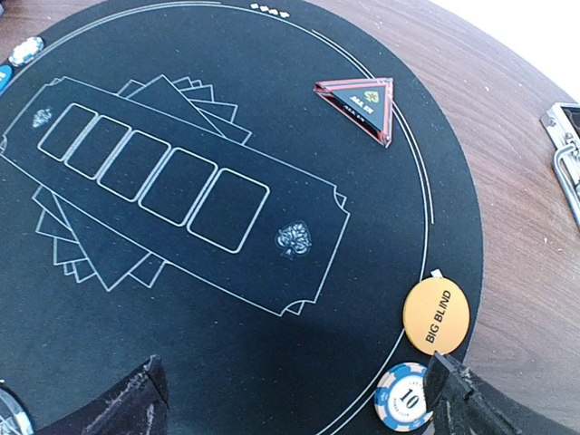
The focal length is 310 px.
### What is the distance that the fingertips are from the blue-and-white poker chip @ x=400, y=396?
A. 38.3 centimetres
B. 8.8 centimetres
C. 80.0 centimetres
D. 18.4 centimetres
B

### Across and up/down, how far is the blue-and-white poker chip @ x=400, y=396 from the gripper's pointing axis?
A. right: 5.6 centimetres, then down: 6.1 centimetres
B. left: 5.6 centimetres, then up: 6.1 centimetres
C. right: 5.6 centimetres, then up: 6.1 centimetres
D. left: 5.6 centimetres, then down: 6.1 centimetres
A

